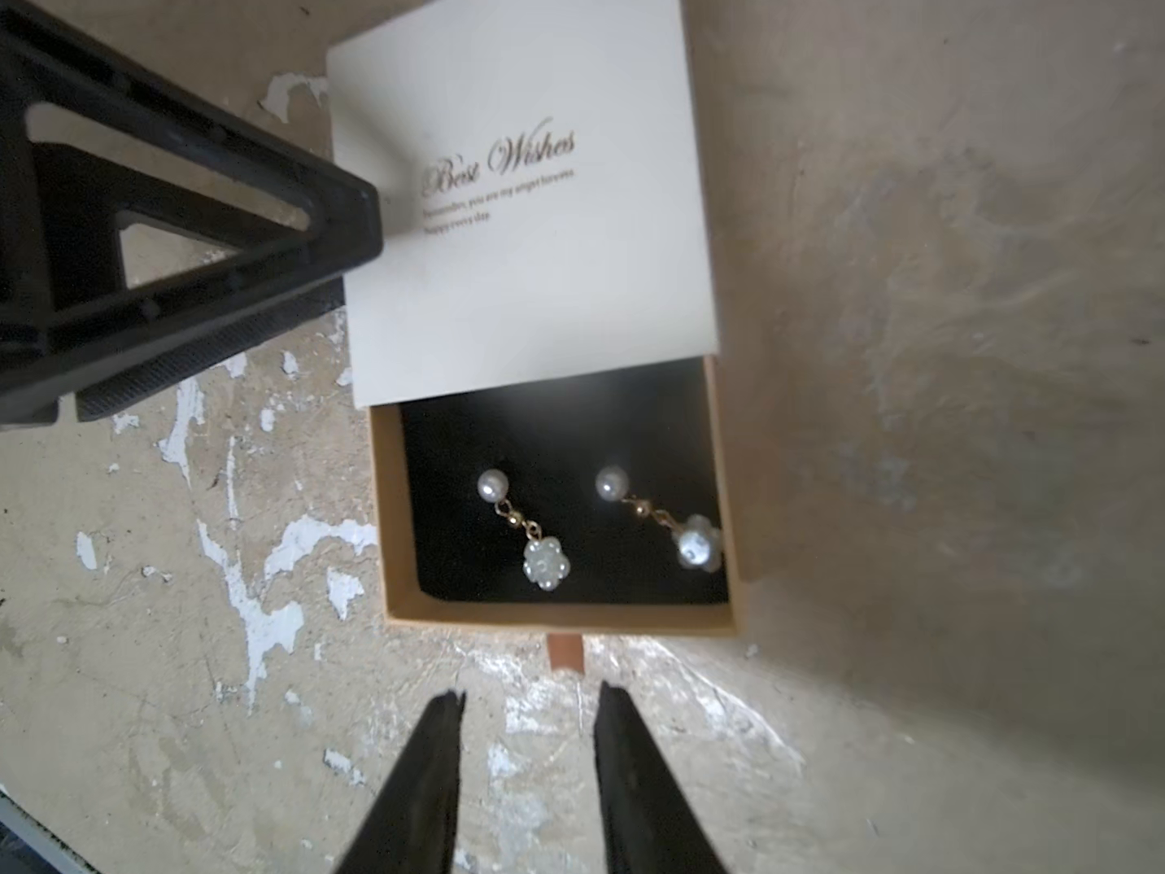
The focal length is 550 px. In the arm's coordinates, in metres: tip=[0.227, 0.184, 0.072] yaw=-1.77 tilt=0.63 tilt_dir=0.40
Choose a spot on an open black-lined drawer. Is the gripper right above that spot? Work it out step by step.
Open black-lined drawer: pixel (557, 617)
Where the gripper would land: (613, 616)
Gap right in the image ~ -0.006 m
Gap up in the image ~ 0.007 m
Image right, in the arm's axes = (cos(yaw), sin(yaw)) = (cos(-1.77), sin(-1.77)) = (-0.198, -0.980)
Image up, in the arm's axes = (-sin(yaw), cos(yaw)) = (0.980, -0.198)
Move = gap right * image right + gap up * image up = -0.006 * (-0.198, -0.980) + 0.007 * (0.980, -0.198) = (0.008, 0.004) m
Target = tip + move = (0.227, 0.184) + (0.008, 0.004) = (0.235, 0.188) m
Length of the move = sqrt(0.008**2 + 0.004**2) = 0.009 m
Lined up (within 0.02 m)? 0.009 < 0.02, so yes
